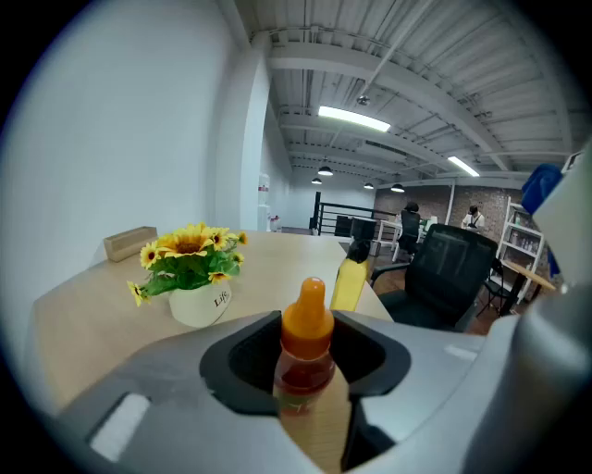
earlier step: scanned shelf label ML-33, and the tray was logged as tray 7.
For this image, determine the depth of pixel 320,178.
5.0 m.
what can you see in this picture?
there's a pot of yellow flowers, a couple of bottles, a wooden block, a desk, office chairs, white shelves, ceiling lights and some people in the background.
How far off is pixel 266,146 from the white flower pot seen at 196,305?
2.9 m.
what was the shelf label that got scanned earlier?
the shelf label scanned earlier was ML-33.
Work out how far the white flower pot seen at 196,305 is from the camera's viewpoint.
0.2 m.
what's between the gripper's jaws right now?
a small bottle with an orange cap
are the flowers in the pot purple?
no, they're yellow.
